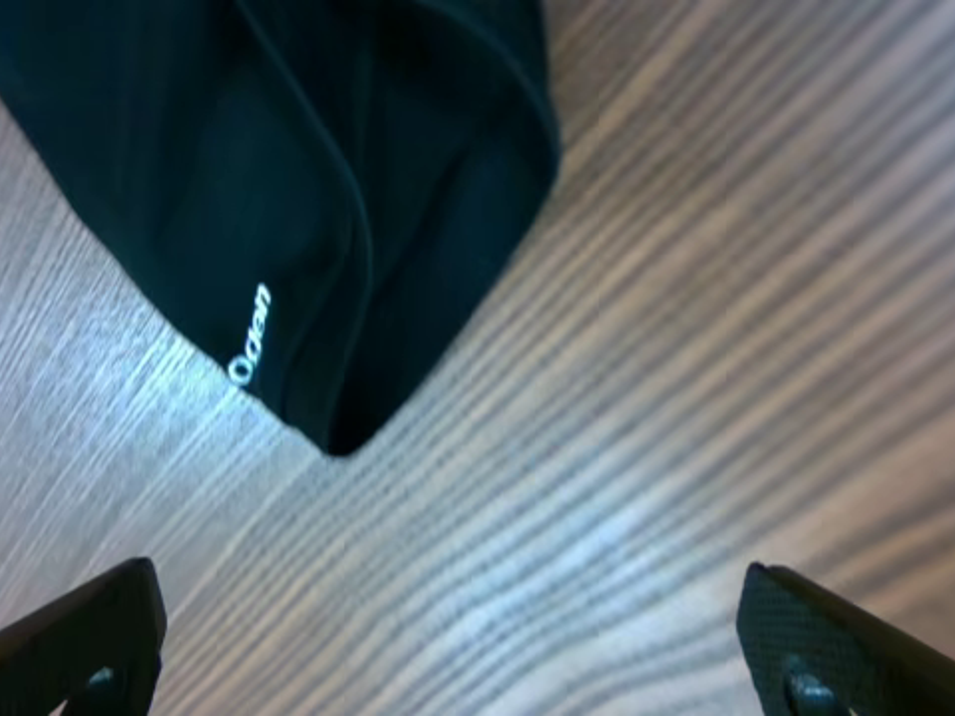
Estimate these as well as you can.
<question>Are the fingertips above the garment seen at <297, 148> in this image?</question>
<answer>No.</answer>
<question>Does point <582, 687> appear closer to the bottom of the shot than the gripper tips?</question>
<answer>Yes.</answer>
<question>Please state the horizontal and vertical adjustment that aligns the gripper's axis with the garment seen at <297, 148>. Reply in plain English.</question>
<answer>That's 0.040 meters left and 0.053 meters up.</answer>
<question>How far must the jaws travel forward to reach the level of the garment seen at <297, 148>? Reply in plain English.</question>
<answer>Roughly 0.086 meters ahead of the tips.</answer>
